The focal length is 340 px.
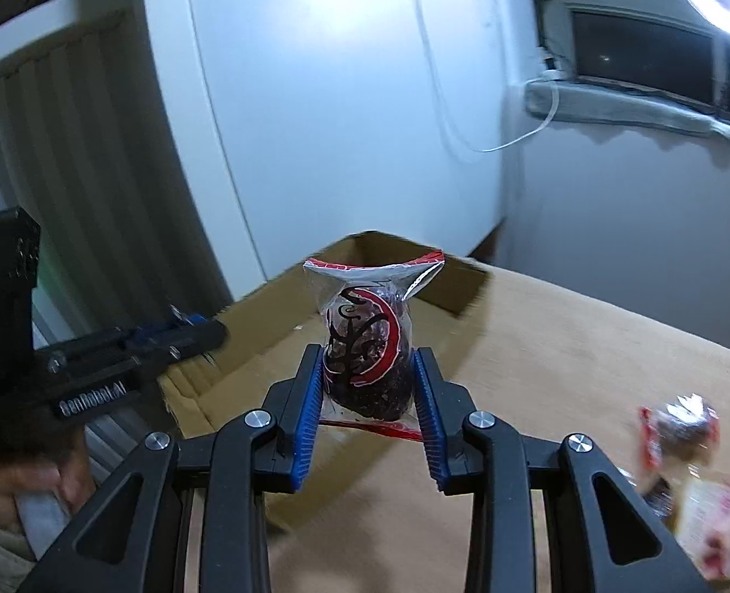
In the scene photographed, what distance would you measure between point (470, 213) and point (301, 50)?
17.87 inches

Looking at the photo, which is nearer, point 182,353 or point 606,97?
point 182,353

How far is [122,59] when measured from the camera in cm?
20.6

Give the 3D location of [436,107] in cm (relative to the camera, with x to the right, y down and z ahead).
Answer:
(10.6, -27.3, 42.6)

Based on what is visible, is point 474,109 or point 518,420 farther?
point 474,109

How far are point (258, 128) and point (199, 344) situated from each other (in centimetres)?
19.0

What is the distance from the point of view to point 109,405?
0.103m

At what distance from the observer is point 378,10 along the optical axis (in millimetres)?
287

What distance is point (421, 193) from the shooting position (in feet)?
1.536

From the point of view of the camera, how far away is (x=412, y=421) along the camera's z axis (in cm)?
11.6

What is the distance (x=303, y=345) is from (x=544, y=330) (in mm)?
235

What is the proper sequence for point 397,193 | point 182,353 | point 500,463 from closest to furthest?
1. point 500,463
2. point 182,353
3. point 397,193

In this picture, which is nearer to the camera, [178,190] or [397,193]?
[178,190]

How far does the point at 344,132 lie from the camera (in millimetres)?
326

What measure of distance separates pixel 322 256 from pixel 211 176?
0.144m

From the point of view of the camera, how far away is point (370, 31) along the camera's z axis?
11.56 inches

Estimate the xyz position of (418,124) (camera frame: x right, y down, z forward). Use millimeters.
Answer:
(73, -232, 411)

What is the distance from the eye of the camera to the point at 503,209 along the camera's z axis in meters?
0.737

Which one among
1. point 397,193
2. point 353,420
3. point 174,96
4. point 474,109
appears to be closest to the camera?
point 353,420

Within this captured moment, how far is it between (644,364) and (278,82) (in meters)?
0.422

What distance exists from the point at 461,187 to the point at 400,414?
1.706ft

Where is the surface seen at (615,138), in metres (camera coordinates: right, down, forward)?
(0.496, -0.299, 0.468)

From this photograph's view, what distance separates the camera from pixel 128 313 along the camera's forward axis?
1.083 feet
